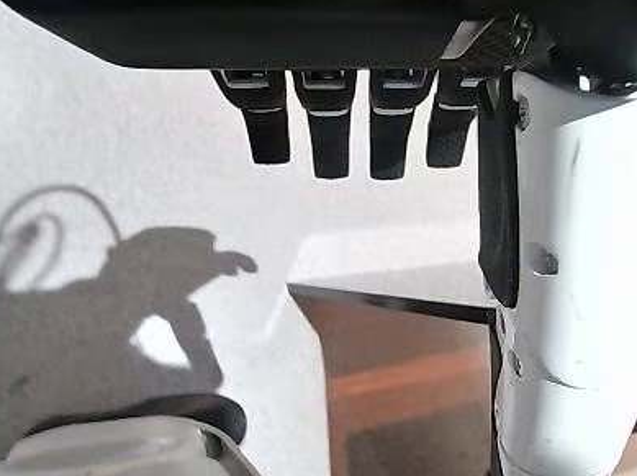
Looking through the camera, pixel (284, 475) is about 528 millimetres away.
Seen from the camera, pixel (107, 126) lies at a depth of 542 millimetres.
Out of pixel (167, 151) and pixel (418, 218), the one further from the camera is pixel (418, 218).
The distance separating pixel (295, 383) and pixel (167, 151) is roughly 272 millimetres.
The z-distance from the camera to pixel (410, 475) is 567 millimetres.
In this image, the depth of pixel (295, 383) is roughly 550 millimetres.
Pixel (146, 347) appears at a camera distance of 510 millimetres.
